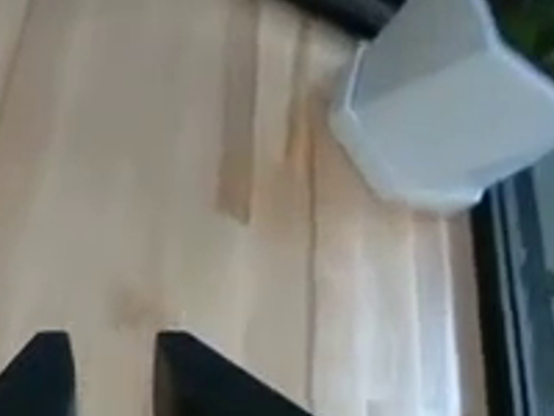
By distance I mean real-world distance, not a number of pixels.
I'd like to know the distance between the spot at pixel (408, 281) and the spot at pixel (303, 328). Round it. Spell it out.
ten centimetres
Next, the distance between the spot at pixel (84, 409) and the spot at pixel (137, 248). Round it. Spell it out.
ten centimetres
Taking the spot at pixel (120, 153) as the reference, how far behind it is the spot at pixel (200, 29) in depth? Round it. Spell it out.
nine centimetres
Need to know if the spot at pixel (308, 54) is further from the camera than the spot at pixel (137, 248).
yep
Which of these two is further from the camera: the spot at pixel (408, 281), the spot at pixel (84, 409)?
the spot at pixel (408, 281)
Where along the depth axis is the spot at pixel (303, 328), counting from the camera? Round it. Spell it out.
fifty-five centimetres
